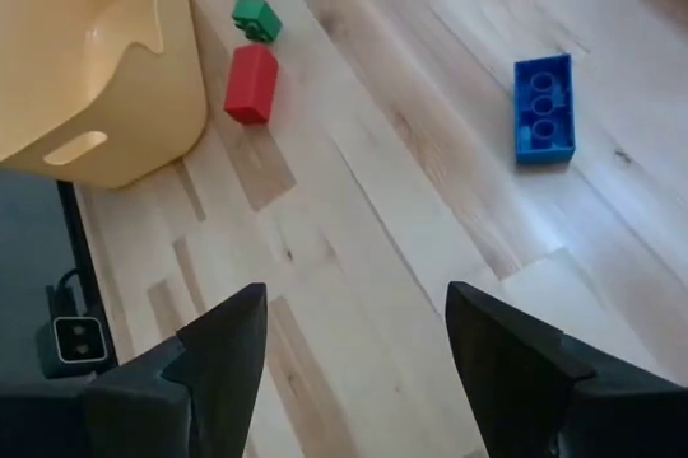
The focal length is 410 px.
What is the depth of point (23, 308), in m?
1.874
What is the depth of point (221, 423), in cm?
7.0
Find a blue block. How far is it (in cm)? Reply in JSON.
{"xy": [543, 90], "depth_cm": 25.7}
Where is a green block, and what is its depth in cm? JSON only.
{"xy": [256, 20], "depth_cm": 36.4}
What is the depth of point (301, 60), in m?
0.370
